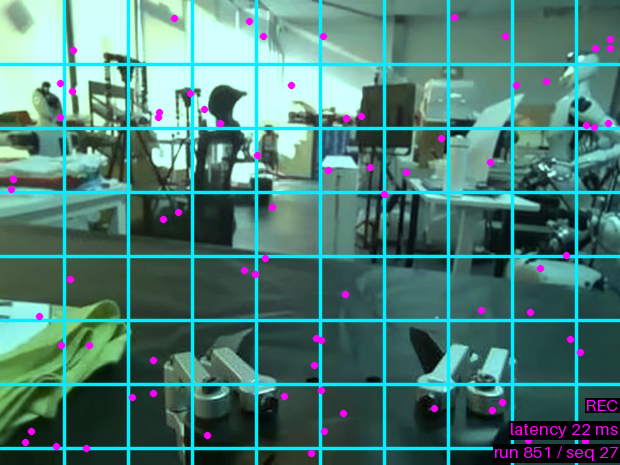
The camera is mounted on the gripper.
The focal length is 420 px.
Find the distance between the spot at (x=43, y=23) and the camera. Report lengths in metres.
Approx. 4.38 meters.
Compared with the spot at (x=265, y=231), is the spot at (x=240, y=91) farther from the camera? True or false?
False.
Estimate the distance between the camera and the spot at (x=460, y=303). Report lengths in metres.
Approx. 0.52 meters.
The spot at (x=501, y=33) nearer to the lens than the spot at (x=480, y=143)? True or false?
False.
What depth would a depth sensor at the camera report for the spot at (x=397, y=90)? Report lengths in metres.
Approx. 2.13 meters.
